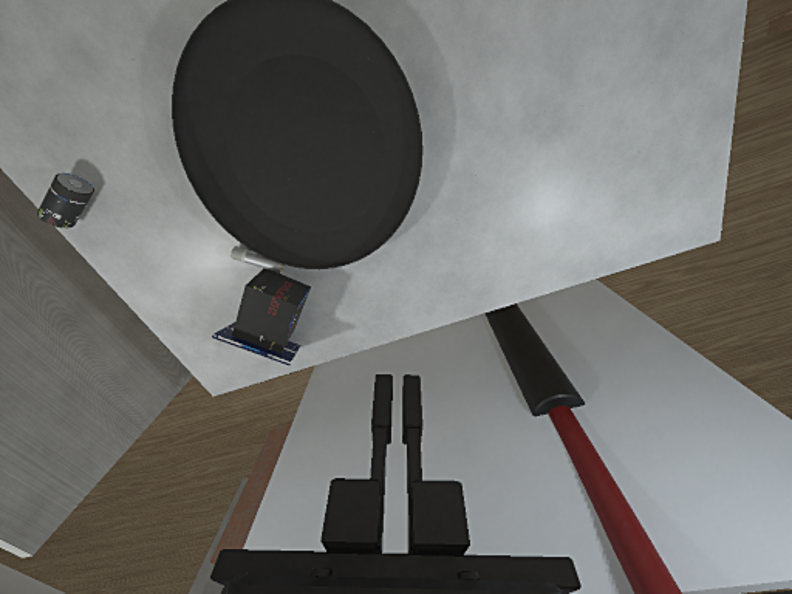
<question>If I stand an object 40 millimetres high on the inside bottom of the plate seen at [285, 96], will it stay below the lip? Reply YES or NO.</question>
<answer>NO</answer>
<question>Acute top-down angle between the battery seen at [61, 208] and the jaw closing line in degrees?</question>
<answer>43°</answer>
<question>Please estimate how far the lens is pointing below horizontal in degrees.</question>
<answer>62°</answer>
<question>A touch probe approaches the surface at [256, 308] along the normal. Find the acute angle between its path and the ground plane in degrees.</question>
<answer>90°</answer>
